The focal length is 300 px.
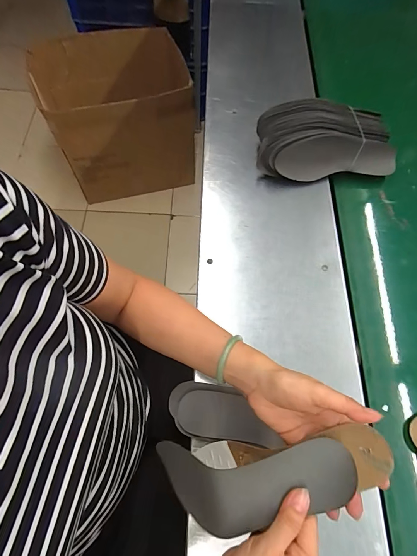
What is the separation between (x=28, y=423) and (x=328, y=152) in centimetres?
58.6

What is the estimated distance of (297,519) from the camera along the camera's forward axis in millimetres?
260

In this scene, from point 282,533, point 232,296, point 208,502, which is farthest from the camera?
point 232,296

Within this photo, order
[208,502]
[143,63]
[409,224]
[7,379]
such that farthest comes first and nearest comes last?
[143,63] → [409,224] → [208,502] → [7,379]

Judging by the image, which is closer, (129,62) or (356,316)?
(356,316)

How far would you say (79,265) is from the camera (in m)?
0.290

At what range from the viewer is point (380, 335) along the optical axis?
49.6 centimetres

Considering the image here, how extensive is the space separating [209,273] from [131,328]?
0.167 metres

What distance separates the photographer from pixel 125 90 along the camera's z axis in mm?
1365

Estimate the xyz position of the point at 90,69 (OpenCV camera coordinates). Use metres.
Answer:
(-0.527, -0.932, 1.346)

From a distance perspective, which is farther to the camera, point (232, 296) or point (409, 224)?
point (409, 224)

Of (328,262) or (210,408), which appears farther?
(328,262)

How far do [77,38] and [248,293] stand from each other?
143.3 cm

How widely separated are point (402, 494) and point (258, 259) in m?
0.382

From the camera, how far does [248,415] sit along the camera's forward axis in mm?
392

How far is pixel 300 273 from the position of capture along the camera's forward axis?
1.681 ft

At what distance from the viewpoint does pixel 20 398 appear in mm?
206

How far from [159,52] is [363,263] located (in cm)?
121.0

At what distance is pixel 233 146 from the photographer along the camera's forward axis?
0.625 metres

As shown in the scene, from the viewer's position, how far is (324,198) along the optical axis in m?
0.563

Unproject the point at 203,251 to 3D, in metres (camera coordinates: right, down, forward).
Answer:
(-0.008, -0.045, 0.517)

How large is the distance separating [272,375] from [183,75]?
1.306 meters

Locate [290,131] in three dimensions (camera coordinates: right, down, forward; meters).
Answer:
(0.145, -0.260, 0.534)
